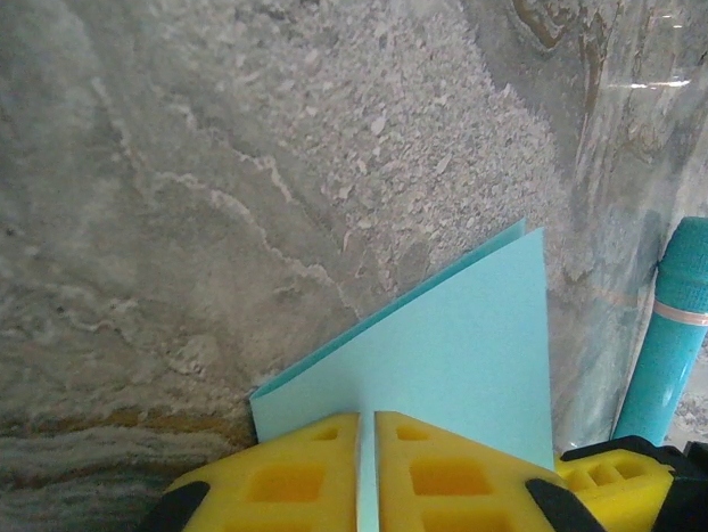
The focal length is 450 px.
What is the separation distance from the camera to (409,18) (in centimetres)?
7.8

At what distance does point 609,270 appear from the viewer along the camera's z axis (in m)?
0.224

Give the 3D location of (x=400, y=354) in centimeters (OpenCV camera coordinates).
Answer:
(1.0, 2.0, 10.0)

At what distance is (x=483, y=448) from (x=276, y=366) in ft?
0.120

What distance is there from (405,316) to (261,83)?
0.188 ft

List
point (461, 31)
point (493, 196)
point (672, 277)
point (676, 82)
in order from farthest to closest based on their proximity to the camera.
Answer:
1. point (672, 277)
2. point (676, 82)
3. point (493, 196)
4. point (461, 31)

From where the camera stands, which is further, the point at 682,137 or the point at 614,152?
the point at 682,137

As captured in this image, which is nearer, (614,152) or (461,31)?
(461,31)

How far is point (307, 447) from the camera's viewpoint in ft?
0.242

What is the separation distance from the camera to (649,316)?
13.82 inches

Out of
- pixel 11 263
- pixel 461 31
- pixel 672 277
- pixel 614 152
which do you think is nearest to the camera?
pixel 11 263

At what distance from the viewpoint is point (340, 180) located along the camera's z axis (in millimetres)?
76

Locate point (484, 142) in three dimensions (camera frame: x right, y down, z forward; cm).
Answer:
(3.1, -2.9, 10.6)

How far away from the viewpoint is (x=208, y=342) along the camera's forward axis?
0.065 metres

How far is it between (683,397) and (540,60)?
0.686 meters

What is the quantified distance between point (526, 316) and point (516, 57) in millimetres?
82

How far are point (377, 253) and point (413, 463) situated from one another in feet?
0.126

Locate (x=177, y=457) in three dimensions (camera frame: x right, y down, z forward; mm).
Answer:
(-26, 28, 66)

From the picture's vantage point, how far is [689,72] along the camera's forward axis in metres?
0.243

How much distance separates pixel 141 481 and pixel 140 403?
0.012 m

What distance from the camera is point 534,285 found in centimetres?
14.9

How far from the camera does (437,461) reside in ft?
0.230

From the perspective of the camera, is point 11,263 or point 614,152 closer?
point 11,263
